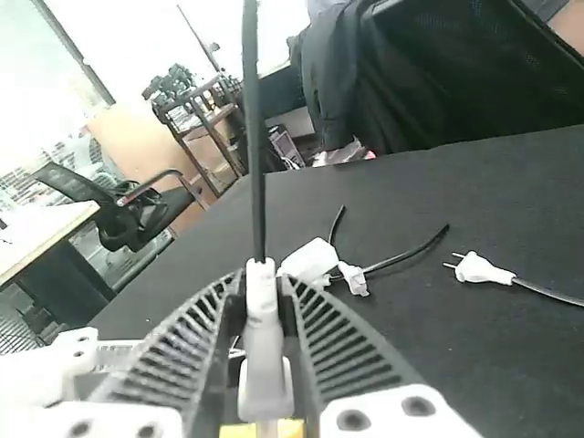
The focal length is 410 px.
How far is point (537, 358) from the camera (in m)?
0.253
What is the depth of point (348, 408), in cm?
7.8
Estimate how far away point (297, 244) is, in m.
0.521
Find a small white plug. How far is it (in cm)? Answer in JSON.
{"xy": [475, 269], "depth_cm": 33.0}
